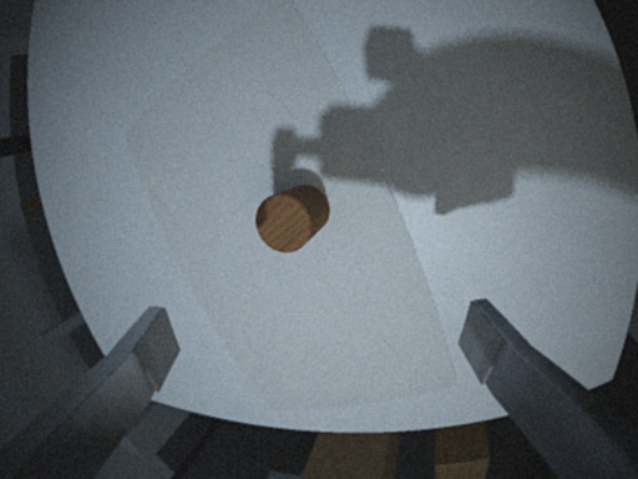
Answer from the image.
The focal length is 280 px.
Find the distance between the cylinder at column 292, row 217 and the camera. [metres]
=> Roughly 0.167 metres.
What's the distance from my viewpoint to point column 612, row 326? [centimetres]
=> Around 15.8 centimetres.
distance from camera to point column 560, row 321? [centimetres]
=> It's about 17.7 centimetres away.
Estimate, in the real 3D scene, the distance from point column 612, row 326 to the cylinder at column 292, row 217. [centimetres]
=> Just about 32.2 centimetres.
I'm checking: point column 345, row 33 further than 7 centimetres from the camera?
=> yep
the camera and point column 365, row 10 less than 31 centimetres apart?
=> yep
